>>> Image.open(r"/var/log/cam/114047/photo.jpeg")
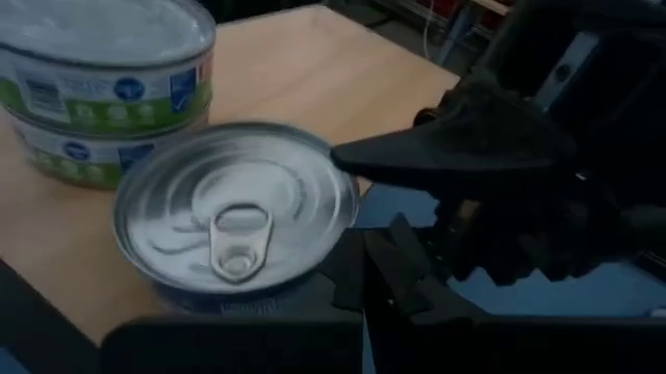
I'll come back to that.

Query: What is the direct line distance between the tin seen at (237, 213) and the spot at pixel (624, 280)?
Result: 54.6 centimeters or so.
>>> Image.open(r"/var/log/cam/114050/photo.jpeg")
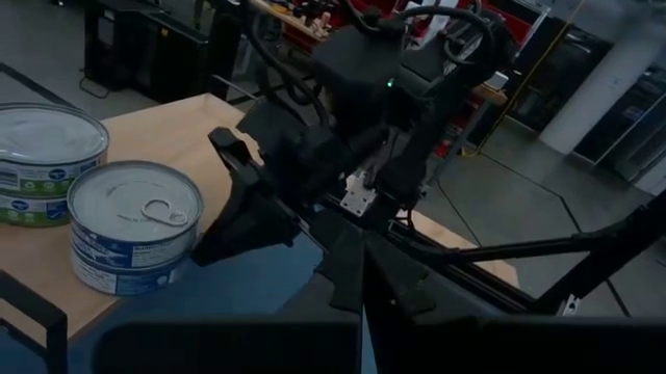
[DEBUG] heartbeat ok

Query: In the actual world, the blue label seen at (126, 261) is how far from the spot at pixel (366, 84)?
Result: Somewhere around 20.3 centimeters.
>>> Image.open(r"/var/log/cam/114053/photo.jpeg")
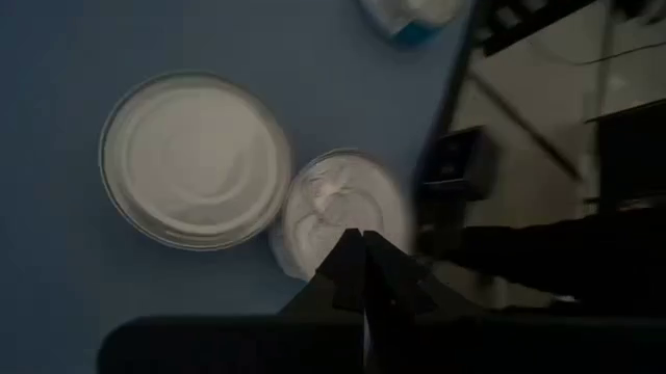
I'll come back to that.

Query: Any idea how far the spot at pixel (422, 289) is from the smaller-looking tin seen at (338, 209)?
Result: That's roughly 12.5 centimeters.
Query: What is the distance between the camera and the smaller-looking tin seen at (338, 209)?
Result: Roughly 19.1 centimeters.
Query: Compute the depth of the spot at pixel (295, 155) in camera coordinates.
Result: It's 22.0 centimeters away.
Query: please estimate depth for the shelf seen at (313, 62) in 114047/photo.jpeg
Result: The camera is 30.8 centimeters from the shelf seen at (313, 62) in 114047/photo.jpeg.
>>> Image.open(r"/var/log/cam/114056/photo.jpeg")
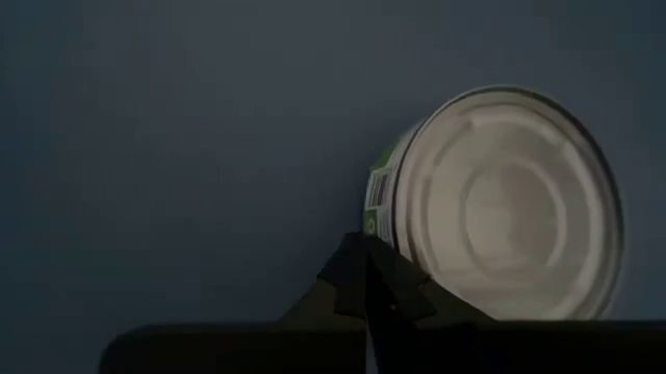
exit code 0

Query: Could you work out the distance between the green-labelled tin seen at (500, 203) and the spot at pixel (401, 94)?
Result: About 5.8 centimeters, straight-line.
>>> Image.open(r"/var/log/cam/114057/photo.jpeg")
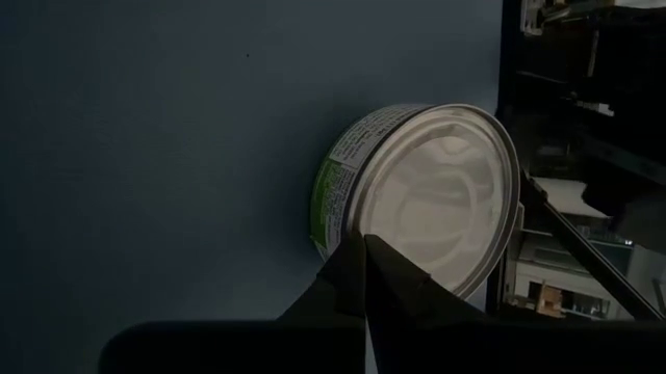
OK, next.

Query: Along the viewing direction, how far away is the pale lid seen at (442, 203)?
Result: 14.4 centimeters.
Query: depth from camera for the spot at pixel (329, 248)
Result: 12.5 centimeters from the camera.
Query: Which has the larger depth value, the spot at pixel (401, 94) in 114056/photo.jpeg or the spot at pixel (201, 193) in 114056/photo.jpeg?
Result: I think the spot at pixel (401, 94) in 114056/photo.jpeg.
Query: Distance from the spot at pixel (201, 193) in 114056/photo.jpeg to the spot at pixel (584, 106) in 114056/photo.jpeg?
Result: Best guess: 18.3 centimeters.
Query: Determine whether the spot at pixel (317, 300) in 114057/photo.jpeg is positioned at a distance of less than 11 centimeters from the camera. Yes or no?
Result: Yes
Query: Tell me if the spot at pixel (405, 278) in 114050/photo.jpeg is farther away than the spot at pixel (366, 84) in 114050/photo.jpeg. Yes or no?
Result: No
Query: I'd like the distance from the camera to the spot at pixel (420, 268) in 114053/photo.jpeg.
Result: Close to 7.8 centimeters.
